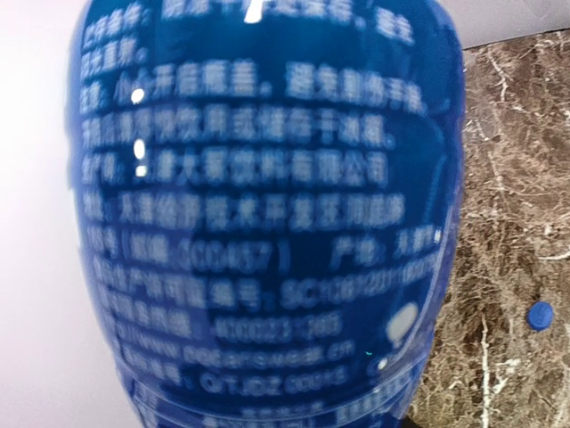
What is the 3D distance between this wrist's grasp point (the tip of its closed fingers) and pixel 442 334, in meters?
0.302

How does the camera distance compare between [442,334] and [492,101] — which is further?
[492,101]

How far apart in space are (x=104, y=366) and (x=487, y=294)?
613mm

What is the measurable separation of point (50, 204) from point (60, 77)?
0.749ft

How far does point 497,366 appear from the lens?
242mm

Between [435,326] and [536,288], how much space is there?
133 millimetres

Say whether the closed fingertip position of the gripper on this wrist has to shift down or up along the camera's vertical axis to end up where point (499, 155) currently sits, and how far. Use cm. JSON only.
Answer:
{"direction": "up", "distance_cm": 14.2}

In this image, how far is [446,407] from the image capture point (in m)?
0.255

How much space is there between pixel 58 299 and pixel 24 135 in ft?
0.917

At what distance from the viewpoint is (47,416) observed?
1.177ft

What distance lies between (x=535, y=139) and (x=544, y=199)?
0.348ft

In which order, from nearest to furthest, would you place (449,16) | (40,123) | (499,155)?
(499,155) < (40,123) < (449,16)

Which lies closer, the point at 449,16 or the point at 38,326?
the point at 38,326

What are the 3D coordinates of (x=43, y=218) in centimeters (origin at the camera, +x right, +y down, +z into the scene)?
(-38.6, 0.7, 40.2)

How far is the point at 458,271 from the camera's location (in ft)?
1.099

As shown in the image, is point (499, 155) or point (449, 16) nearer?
point (499, 155)

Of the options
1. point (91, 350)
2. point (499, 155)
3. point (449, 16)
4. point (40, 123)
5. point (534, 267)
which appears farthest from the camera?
point (449, 16)

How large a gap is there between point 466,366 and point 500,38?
70.5 centimetres

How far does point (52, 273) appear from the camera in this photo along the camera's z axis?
16.05 inches

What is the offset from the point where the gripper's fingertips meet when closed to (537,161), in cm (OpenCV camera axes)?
(36.0, -12.8, 22.3)

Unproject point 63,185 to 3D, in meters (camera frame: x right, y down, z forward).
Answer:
(-0.360, -0.050, 0.426)

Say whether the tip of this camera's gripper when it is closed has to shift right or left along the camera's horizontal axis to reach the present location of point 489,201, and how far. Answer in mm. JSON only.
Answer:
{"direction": "right", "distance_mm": 285}

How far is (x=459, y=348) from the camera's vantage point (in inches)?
11.24

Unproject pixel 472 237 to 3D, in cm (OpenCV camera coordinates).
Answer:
(25.4, 3.0, 34.4)

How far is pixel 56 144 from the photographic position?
41.7 centimetres

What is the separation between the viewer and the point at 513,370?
0.743ft

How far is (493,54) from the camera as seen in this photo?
0.458 m
